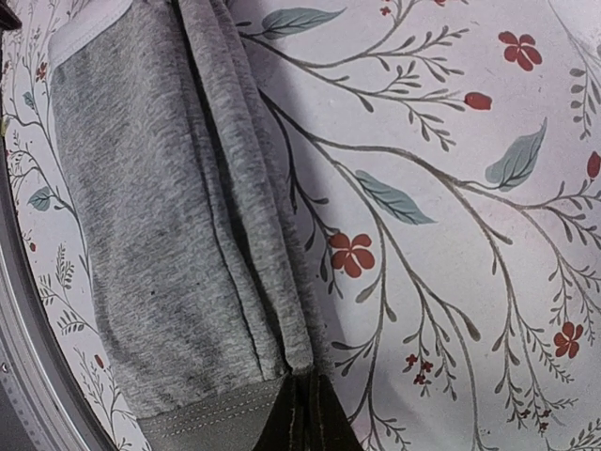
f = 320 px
- Camera-to-point at (123, 223) range?
A. 0.102 metres
B. 0.021 metres
C. 0.046 metres
- A
- So how far away from us is the point at (140, 400) in this picture?
A. 0.045 metres
B. 0.010 metres
C. 0.021 metres
D. 0.096 metres
- D
- I want to know how far the point at (384, 418) is from the camera.
A. 0.100 metres
B. 0.049 metres
- A
- how far away is the point at (254, 11) from the camera in this shot
A. 0.109 metres
B. 0.182 metres
- A
- Give the depth of the point at (567, 358) relative to the camera.
A. 0.081 metres
B. 0.161 metres
- A
- Length of the straight line joining the point at (384, 418) and the point at (140, 400)?
A. 0.183 metres
B. 0.744 metres
C. 0.091 metres
D. 0.369 metres
- C
- Camera distance of the point at (193, 97)?
A. 0.091 metres
B. 0.052 metres
C. 0.160 metres
- A
